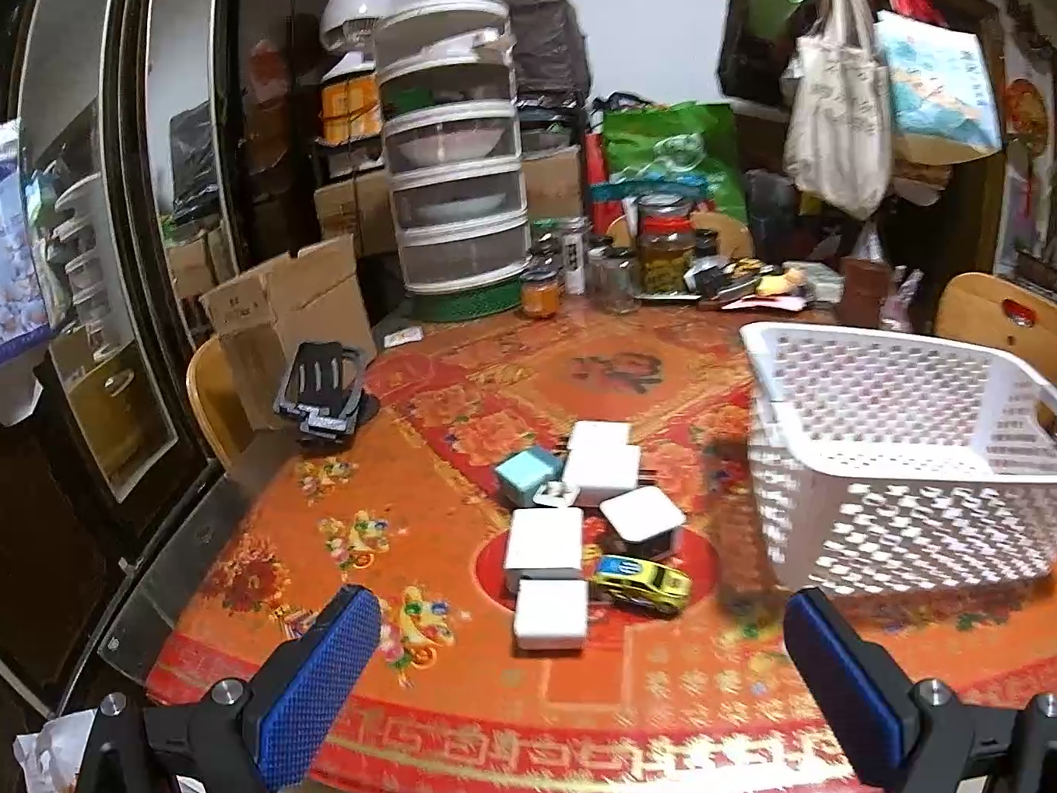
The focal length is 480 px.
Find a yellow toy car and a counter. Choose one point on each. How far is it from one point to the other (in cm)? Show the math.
Yellow toy car: at (642, 584), depth ≈ 29.4 cm
Counter: at (457, 729), depth ≈ 24.1 cm
Difference across the image ≈ 13.8 cm
Depth difference = 29.4 - 24.1 = 5.3 cm
Distance = √(difference across the image² + depth difference²) = √(13.8² + 5.3²) = 14.8 cm
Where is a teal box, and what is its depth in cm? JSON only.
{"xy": [528, 475], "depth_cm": 38.8}
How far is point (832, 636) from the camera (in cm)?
8.5
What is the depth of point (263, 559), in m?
0.355
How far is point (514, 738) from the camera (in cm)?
23.7
